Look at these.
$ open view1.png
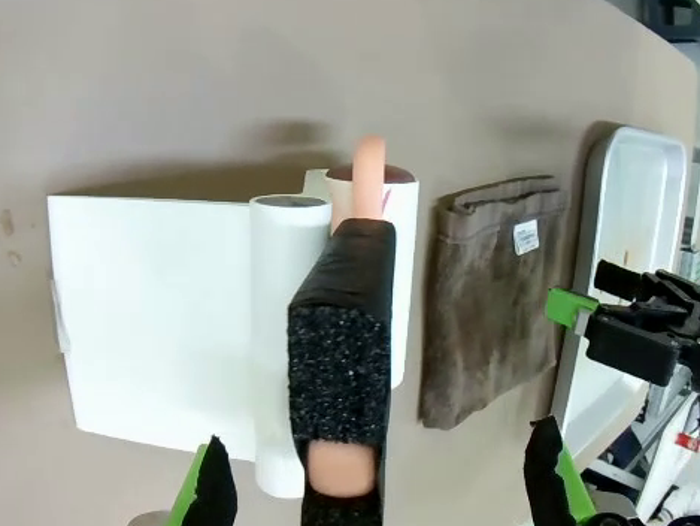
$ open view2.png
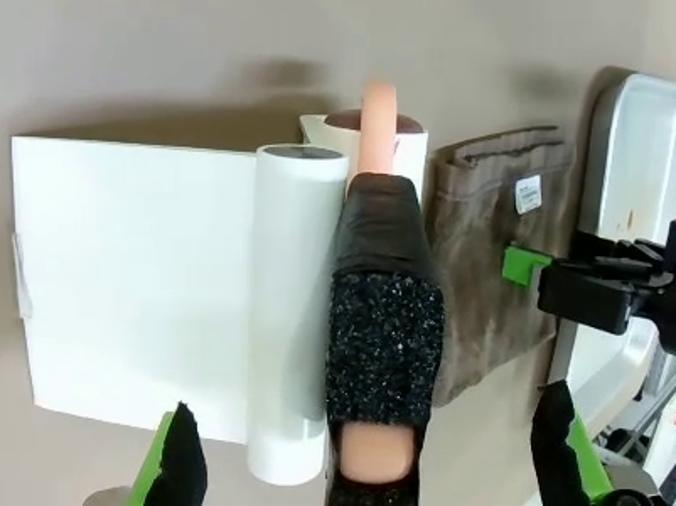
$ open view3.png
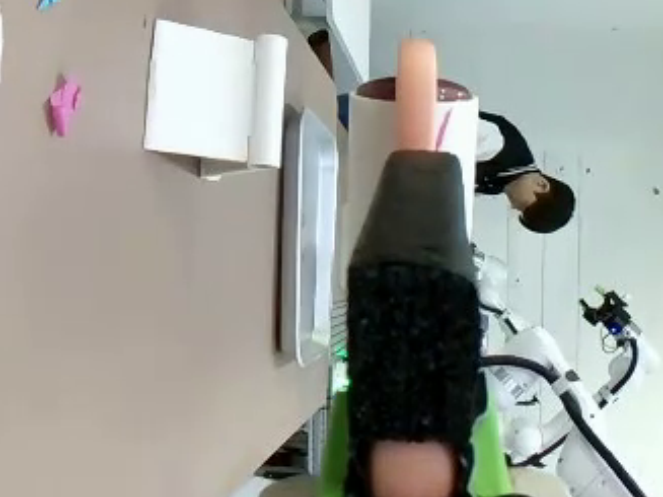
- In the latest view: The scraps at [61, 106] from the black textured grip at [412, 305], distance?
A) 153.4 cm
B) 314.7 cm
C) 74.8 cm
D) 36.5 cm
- D
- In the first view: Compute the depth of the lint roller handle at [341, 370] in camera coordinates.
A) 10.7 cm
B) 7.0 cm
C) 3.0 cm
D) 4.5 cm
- A
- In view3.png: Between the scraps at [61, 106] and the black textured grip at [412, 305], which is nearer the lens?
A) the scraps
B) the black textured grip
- B
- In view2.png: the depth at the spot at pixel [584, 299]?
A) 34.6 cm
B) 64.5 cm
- A
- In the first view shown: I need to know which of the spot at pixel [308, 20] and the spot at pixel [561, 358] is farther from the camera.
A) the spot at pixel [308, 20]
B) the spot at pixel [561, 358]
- B
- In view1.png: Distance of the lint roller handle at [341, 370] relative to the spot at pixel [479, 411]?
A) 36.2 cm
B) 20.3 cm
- A
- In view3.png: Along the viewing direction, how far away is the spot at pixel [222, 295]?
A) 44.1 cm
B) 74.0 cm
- B
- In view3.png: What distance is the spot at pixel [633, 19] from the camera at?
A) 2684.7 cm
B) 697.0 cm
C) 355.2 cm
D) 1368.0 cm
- C
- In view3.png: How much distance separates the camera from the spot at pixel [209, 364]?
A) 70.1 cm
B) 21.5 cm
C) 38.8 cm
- A
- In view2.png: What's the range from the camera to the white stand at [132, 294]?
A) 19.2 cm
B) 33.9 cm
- A
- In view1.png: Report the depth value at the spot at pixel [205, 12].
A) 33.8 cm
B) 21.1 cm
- B
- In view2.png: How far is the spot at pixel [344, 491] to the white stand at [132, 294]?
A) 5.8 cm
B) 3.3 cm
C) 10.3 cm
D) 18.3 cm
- C
